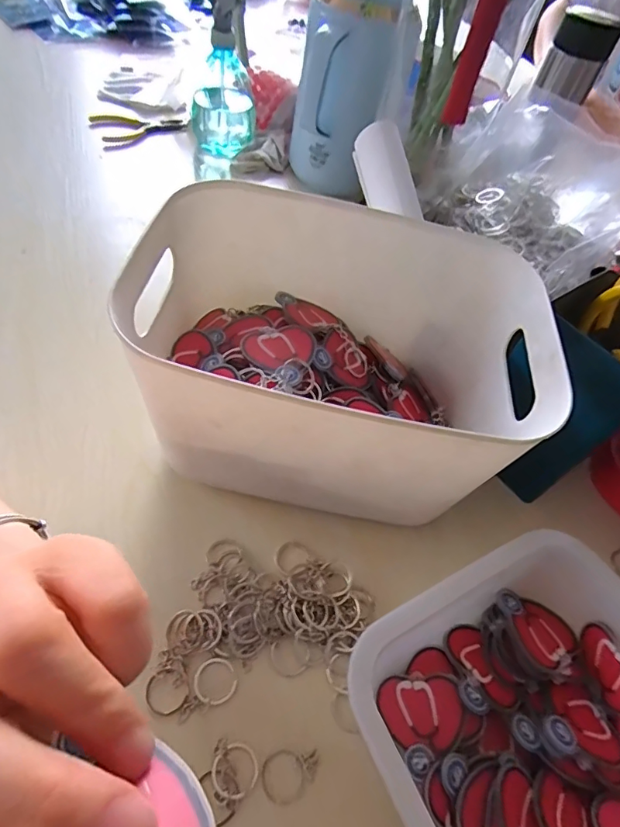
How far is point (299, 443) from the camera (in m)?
0.266
